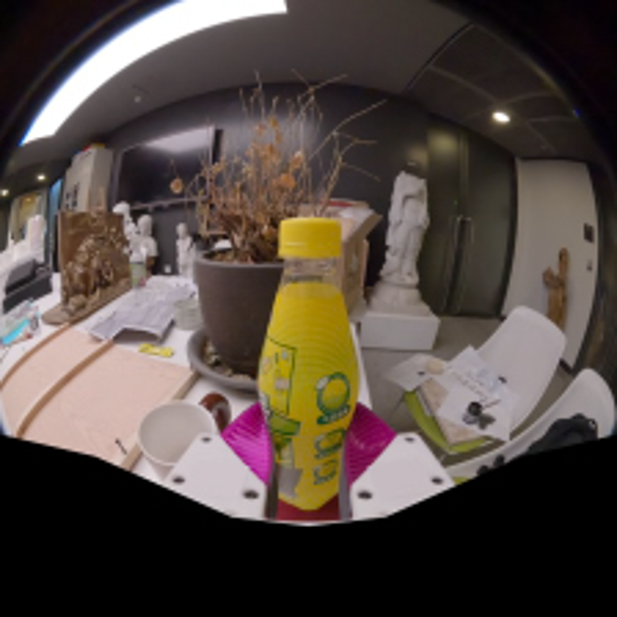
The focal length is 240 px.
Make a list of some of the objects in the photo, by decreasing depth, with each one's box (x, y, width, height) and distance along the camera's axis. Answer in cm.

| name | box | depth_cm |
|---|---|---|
| white statue | [176, 223, 20, 55] | 223.5 |
| white statue | [129, 215, 28, 60] | 221.6 |
| black television | [116, 127, 99, 80] | 208.4 |
| white statue | [369, 171, 61, 143] | 205.7 |
| cardboard box | [325, 198, 58, 116] | 64.7 |
| dark gray plant pot | [193, 256, 91, 121] | 32.9 |
| white cup | [138, 402, 80, 77] | 19.9 |

